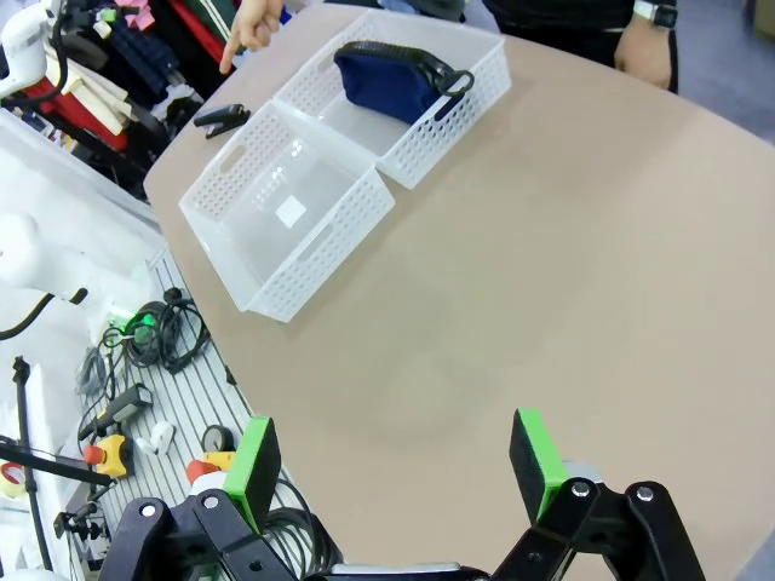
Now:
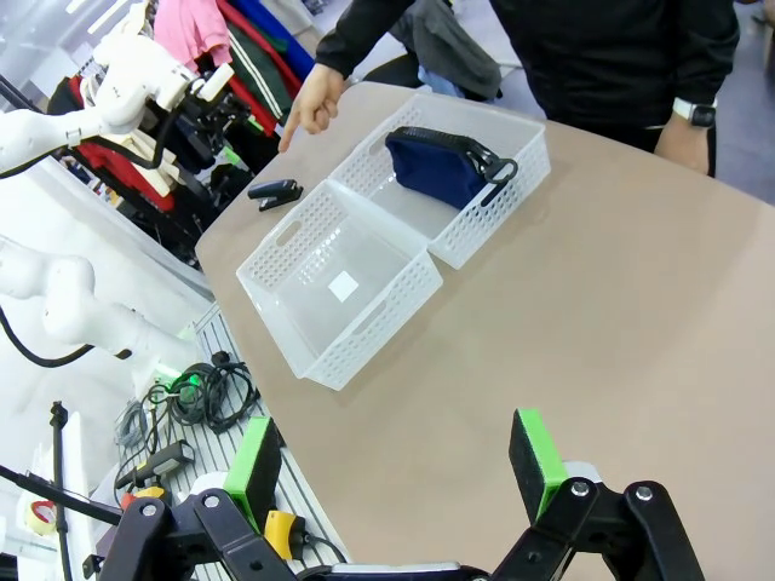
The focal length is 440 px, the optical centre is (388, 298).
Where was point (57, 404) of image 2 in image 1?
[19, 360]
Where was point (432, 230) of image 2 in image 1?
[382, 147]
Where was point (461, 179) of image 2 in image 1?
[413, 93]
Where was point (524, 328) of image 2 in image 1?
[482, 250]
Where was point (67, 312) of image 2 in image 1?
[14, 263]
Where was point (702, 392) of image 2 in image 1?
[678, 325]
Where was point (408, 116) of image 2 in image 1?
[359, 32]
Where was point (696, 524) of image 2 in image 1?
[672, 469]
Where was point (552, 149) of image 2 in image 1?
[512, 63]
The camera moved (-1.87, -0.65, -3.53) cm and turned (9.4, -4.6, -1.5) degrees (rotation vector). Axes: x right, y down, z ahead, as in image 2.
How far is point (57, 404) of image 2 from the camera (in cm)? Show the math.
Match in image 1: (19, 360)
Lens distortion: too large to triangulate
Estimated depth ~ 110.8 cm
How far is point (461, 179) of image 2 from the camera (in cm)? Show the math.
Match in image 1: (413, 93)
Lens distortion: too large to triangulate
Estimated depth ~ 55.0 cm
